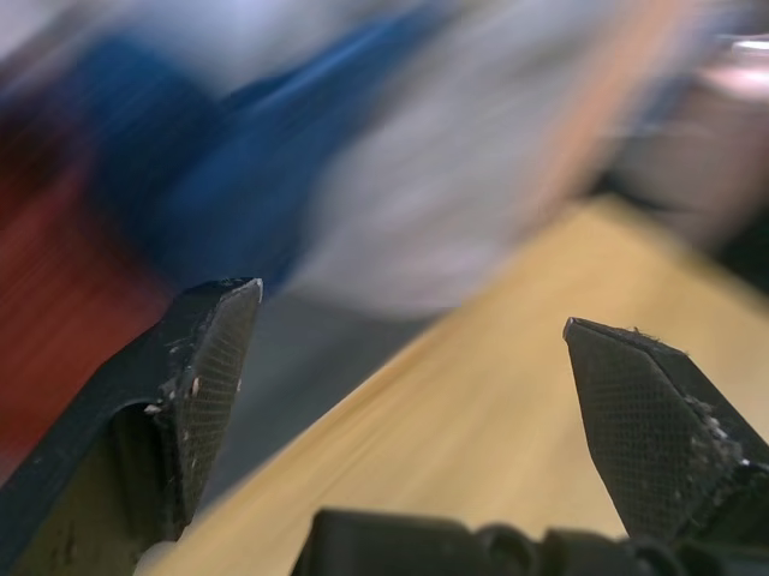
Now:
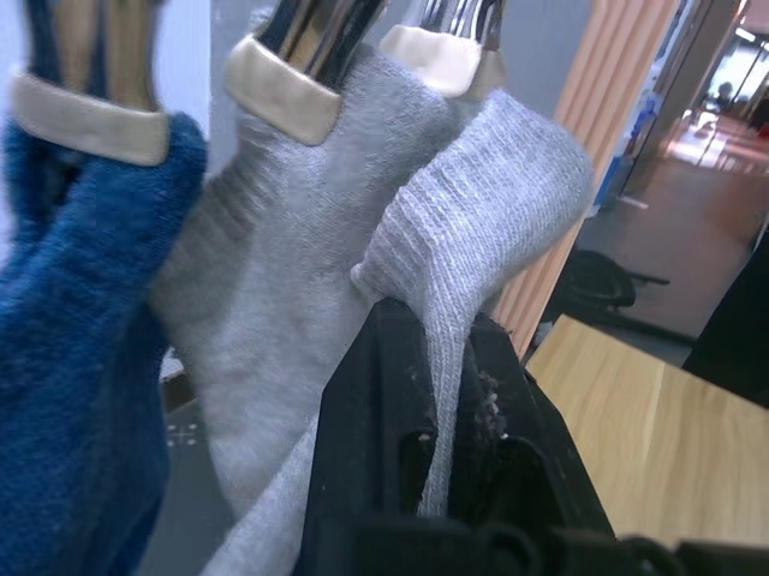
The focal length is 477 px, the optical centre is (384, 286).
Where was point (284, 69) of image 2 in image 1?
out of view
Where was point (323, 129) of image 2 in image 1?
out of view
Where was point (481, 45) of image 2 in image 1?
out of view
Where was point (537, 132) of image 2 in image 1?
out of view
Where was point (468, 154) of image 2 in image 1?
out of view
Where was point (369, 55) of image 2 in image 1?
out of view
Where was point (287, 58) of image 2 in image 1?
out of view
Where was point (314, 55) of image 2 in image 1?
out of view
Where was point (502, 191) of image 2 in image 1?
out of view
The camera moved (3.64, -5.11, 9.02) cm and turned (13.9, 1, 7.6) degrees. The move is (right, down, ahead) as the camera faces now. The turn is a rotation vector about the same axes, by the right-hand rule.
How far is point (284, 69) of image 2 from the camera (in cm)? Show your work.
In image 1: out of view, so can't triangulate
Estimated depth ~ 9.0 cm
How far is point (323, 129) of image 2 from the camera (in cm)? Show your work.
In image 1: out of view, so can't triangulate
Estimated depth ~ 9.6 cm
